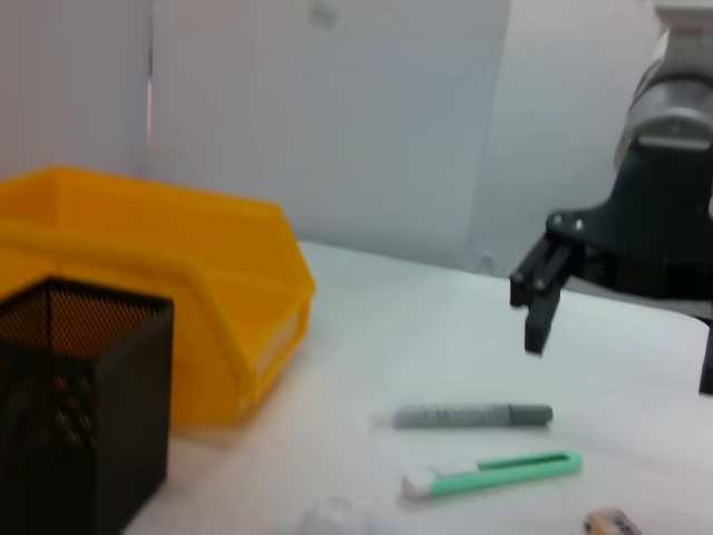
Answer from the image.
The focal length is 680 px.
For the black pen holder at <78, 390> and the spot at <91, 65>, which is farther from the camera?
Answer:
spot at <91, 65>
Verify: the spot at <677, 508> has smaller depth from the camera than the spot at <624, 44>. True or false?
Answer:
True
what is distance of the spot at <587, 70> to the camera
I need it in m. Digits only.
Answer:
2.460
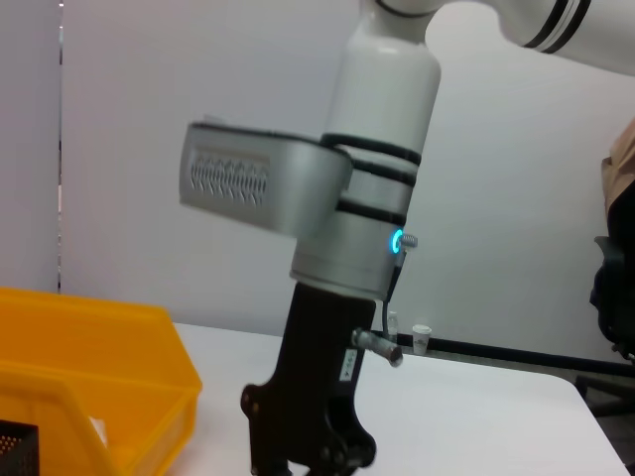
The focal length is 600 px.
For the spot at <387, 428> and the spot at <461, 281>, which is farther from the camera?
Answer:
spot at <461, 281>
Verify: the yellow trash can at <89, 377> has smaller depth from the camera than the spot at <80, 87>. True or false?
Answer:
True
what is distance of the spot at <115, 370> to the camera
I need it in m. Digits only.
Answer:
0.479
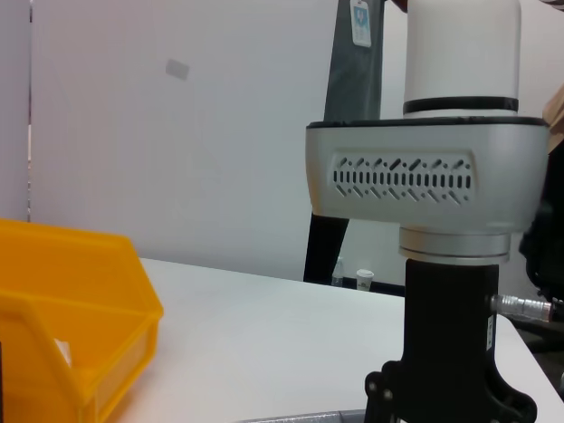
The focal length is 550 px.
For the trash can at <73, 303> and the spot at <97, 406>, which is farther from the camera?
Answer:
trash can at <73, 303>
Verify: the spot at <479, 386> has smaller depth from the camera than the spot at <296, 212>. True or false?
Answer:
True
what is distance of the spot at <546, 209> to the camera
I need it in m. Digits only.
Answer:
2.036
